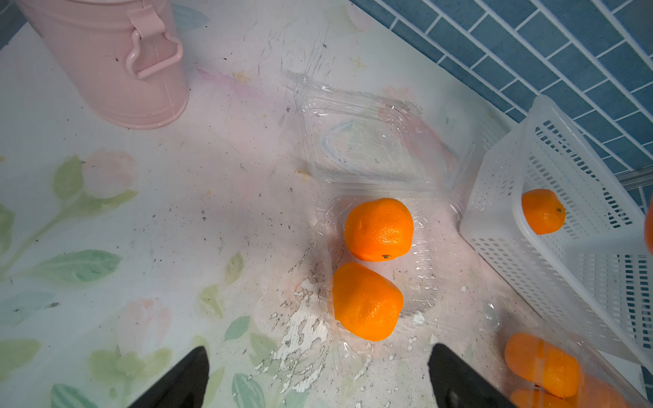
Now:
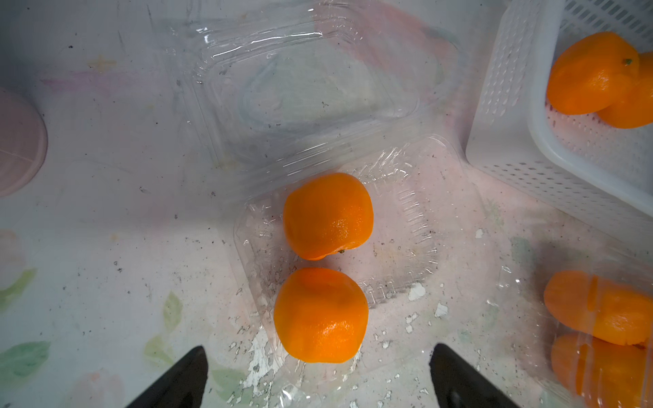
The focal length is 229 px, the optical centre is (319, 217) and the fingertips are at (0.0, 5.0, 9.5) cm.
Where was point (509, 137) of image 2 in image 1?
[495, 219]
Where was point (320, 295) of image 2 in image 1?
[376, 278]
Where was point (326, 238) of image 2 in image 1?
[383, 240]
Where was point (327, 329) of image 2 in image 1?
[380, 303]
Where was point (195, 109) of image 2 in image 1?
[295, 130]
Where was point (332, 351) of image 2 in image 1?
[374, 328]
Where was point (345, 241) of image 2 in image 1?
[393, 248]
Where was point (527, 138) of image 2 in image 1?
[509, 220]
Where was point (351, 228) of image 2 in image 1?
[400, 239]
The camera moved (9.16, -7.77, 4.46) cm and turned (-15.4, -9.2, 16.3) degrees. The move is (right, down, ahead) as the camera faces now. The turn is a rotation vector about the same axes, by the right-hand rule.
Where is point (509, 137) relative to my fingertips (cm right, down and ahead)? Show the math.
Same point in image 1: (495, 219)
Lens distortion: small, but non-square pixels can throw off triangulation
Depth ≈ 18.8 cm
Right of the camera ≈ 15.7 cm
Down from the camera ≈ -6.2 cm
Offset = (right, down, depth) - fingertips = (15.7, -6.2, 18.8) - (0.0, 5.0, 9.5) = (15.7, -11.2, 9.3) cm
Would the fingertips close on that exact spot? no
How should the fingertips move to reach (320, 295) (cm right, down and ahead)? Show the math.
Same point in image 1: (376, 278)
Lens distortion: small
With the camera's turn undone = (376, 278) rotated by (15.4, 9.2, -16.3) degrees = (422, 193)
Shift in x = 422 - 320 = 102 px
Pixels from centre = 422 - 319 = 103 px
Depth = (focal length * move right - pixels from centre * move ahead) / shift = (229 * 9.16 - 103 * 4.46) / 102 = (2097.64 - 459.38) / 102 = 1638.26 / 102 = 16.1 cm
Right of the camera ≈ 0.1 cm
Down from the camera ≈ 5.2 cm
Offset = (right, down, depth) - fingertips = (0.1, 5.2, 16.1) - (0.0, 5.0, 9.5) = (0.1, 0.2, 6.6) cm
Would the fingertips close on that exact spot? no
